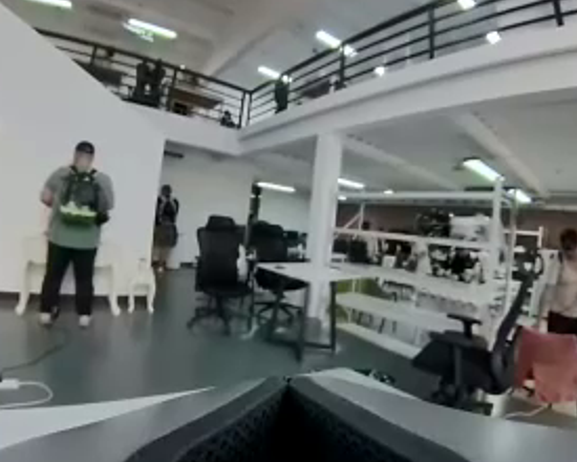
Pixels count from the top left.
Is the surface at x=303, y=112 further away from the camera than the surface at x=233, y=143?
No
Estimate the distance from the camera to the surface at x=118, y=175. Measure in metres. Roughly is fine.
I'd estimate 3.1 m.
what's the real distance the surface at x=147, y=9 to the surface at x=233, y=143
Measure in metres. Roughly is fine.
It comes to 4.1 m.
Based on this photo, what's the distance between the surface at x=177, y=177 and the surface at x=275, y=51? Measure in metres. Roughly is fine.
About 4.2 m apart.
